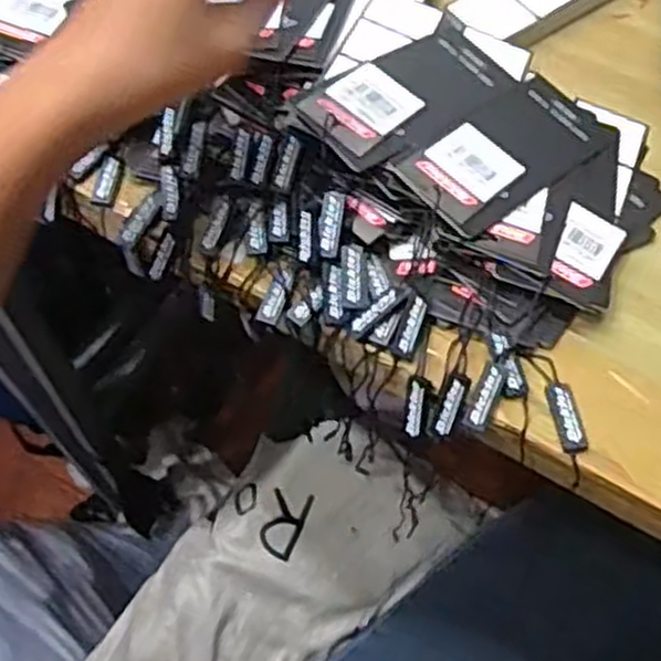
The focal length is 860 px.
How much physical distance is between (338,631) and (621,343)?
0.27m

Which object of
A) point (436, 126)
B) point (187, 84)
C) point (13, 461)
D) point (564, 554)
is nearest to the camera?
point (187, 84)

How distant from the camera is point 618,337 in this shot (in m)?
0.36

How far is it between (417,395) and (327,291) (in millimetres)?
57

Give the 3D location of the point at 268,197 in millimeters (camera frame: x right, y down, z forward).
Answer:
(-27, -59, 376)

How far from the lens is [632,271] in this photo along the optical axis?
383 mm

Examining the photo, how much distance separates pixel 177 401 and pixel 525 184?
92.8 centimetres

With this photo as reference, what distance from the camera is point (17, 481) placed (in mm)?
1312

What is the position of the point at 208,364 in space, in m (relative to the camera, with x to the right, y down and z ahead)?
(-0.178, 0.048, 1.257)

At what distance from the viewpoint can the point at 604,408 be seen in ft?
1.15

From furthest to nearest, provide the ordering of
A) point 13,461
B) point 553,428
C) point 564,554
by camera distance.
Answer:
point 13,461 → point 564,554 → point 553,428

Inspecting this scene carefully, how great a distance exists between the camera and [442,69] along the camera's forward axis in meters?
0.41

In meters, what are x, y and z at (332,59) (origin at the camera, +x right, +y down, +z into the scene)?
(0.001, -0.126, 0.393)

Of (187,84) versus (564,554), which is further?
(564,554)

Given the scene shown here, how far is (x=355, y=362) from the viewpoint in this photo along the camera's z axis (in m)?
0.36

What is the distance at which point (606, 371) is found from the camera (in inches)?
14.04

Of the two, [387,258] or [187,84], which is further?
[387,258]

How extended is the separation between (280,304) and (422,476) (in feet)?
0.80

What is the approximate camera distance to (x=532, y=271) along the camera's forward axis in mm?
358

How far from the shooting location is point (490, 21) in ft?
1.42

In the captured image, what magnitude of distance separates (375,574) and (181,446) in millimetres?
761

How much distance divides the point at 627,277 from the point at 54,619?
0.79 meters

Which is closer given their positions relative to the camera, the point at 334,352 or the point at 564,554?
the point at 334,352
